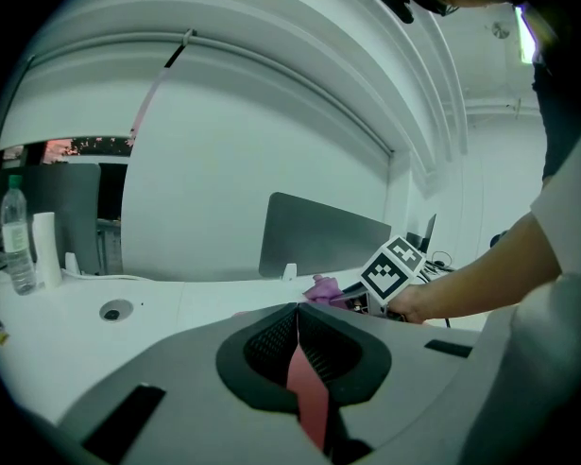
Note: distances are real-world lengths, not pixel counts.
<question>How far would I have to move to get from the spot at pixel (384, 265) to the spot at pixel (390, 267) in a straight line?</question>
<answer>0.009 m.</answer>
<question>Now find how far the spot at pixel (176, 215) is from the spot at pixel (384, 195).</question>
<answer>1.493 m.</answer>
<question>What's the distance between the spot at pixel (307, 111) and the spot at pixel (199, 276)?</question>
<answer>0.973 m.</answer>
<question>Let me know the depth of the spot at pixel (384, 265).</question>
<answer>0.174 m.</answer>
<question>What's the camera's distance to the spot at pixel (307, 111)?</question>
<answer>0.639 m.</answer>
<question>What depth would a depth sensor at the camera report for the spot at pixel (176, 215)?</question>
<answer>0.454 m.</answer>
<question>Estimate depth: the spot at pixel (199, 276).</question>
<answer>0.529 m.</answer>
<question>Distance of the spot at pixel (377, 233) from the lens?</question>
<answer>0.673 m.</answer>
